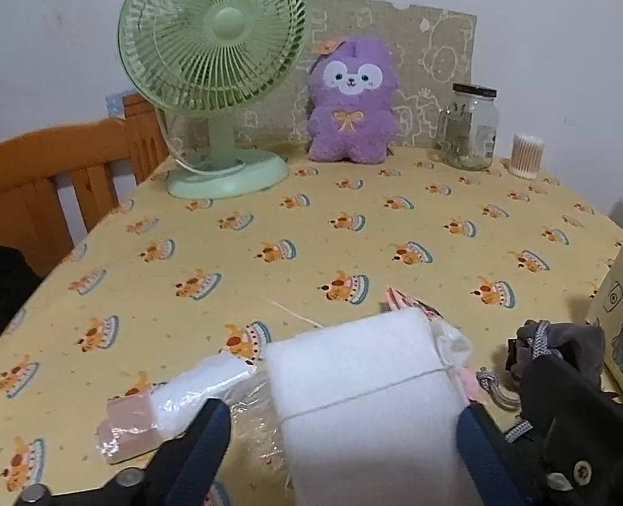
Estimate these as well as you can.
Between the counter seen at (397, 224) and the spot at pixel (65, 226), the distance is 75.0 cm.
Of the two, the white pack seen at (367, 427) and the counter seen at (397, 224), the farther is the counter.
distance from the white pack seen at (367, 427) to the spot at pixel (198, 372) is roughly 10.7 cm
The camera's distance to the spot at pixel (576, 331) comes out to 14.9 cm.
